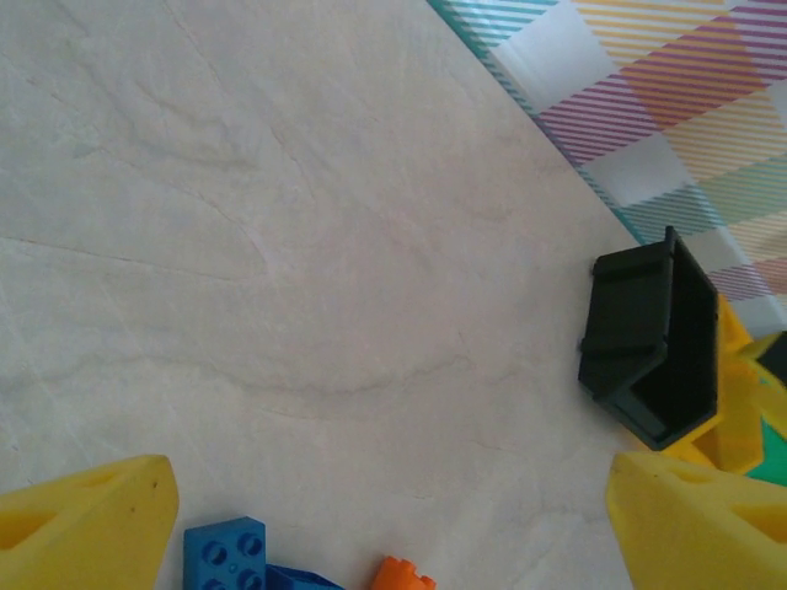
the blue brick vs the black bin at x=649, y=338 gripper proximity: The blue brick
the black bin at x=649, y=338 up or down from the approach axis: Down
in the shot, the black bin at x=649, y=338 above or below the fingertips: Above
